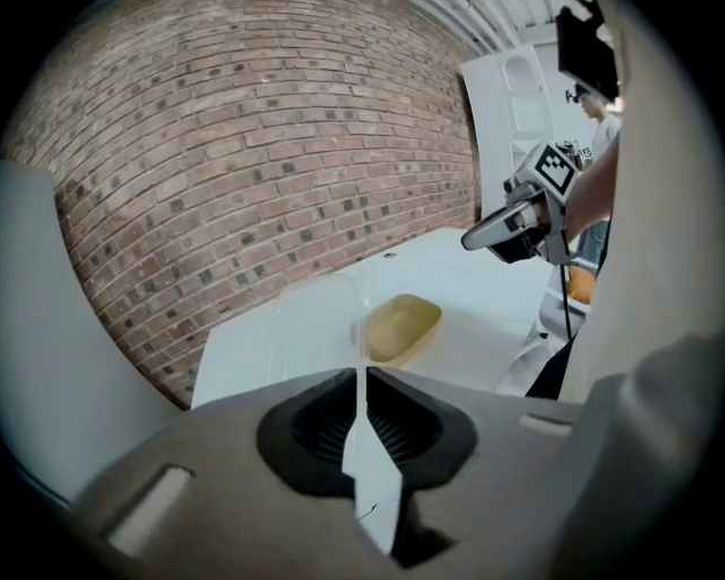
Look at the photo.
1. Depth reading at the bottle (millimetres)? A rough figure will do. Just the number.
No bottle in this image.
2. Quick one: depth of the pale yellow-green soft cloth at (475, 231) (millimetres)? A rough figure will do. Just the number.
Not found.
3. How far away does pixel (431, 399) sit from the point where this was shot (millimetres)? A rough figure will do. Just the number.
66
4. What distance separates the dish from the camera (millimetres)? A rough figure will do. Just the number.
350
5. Not the pixel distance, the real one: how far is the table at (486, 299) from pixel (306, 201) (millimetres)? A rough figure will do. Just the number.
617
6. Depth to pixel (220, 380), please. I need it in millimetres. A rough figure will do. Just the number.
298
